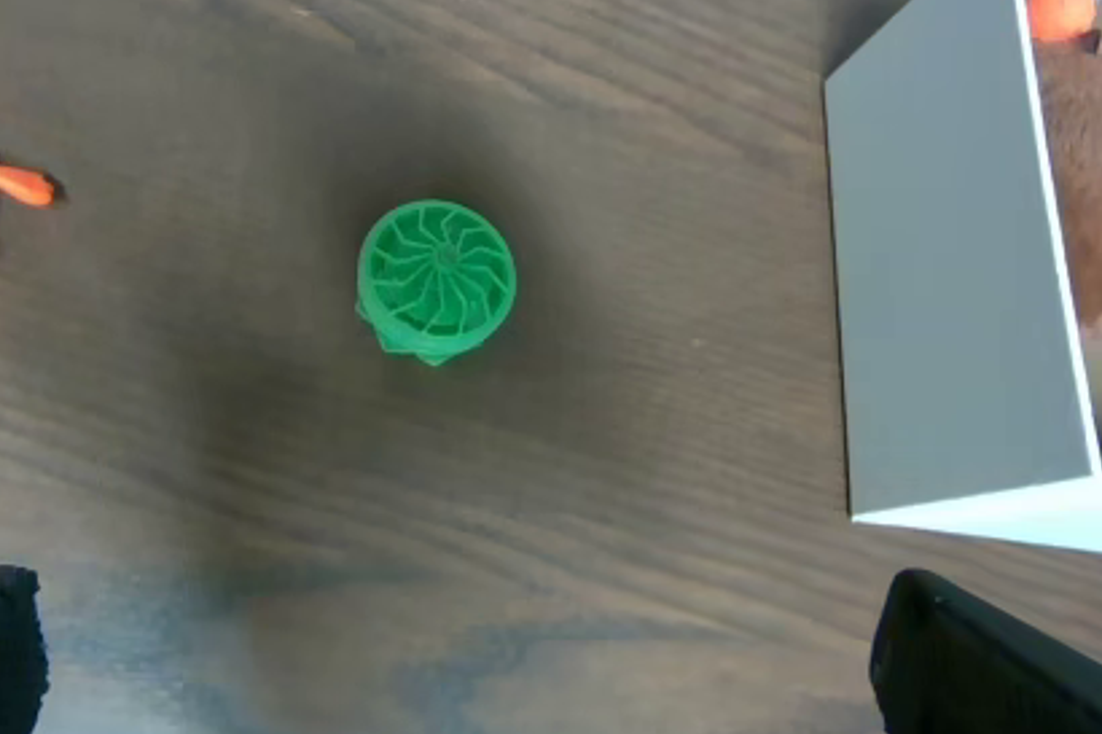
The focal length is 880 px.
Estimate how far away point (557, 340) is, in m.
0.311
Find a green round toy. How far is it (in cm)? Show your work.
Pixel: (436, 280)
Opposite edges: (436, 200), (436, 364)
Span in pixels = 364 - 200 = 164 px
Actual span ≈ 5.4 cm
Depth = focal length · actual span / span in pixels = 880 · 5.4 / 164 = 29.0 cm
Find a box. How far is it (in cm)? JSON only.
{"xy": [987, 453], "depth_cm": 25.2}
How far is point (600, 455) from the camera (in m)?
0.300
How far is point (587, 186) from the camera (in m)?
0.333
